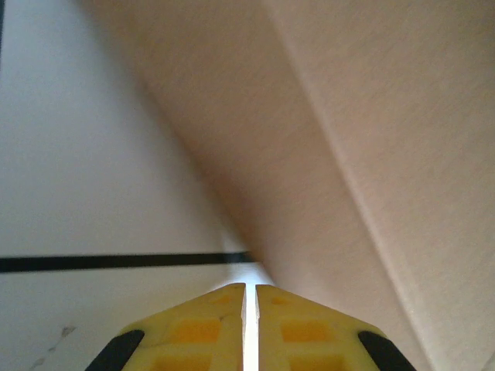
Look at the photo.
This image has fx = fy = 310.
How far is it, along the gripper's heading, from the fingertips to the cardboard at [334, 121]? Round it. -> Roughly 0.04 metres.
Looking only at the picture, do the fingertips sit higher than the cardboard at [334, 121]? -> No.
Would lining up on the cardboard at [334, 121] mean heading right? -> Yes.
